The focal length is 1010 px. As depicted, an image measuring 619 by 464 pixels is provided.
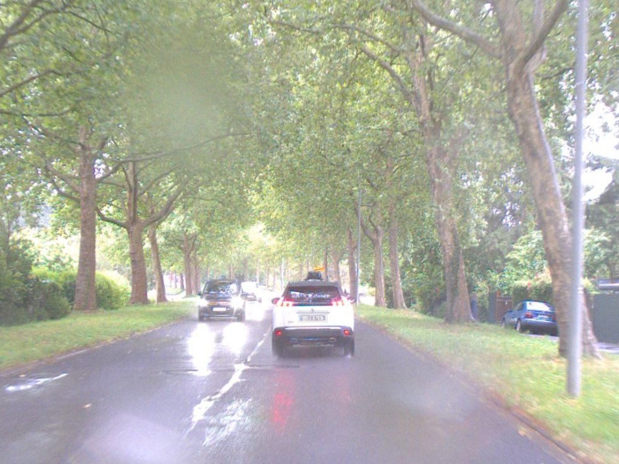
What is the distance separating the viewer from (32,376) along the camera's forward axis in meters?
17.0

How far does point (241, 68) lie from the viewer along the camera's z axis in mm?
37157

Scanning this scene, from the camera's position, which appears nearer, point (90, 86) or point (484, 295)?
point (90, 86)

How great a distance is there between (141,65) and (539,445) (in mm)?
25073

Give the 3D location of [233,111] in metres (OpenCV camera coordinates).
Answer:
(-3.16, -4.83, 42.68)

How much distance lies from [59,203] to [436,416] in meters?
53.9

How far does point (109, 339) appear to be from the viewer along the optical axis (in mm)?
25999

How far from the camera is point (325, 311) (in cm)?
2048

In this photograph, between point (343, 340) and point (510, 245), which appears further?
point (510, 245)

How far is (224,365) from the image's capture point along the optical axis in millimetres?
18883

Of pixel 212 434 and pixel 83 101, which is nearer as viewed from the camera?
pixel 212 434

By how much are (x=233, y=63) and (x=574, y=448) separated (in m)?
34.3

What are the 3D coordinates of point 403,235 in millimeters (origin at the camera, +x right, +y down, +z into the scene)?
(5458, 190, 58758)

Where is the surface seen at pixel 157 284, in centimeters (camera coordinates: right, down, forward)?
(-1030, 346, 6892)

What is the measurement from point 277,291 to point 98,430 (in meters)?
10.5

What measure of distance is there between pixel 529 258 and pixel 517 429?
167ft

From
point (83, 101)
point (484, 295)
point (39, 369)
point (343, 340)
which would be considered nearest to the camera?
point (39, 369)

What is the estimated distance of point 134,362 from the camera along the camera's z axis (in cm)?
2005

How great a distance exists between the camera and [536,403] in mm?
11736

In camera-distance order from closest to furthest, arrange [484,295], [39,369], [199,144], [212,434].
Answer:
[212,434], [39,369], [199,144], [484,295]

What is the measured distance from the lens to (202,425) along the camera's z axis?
1079cm

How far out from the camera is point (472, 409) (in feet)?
40.0

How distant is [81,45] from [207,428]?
736 inches
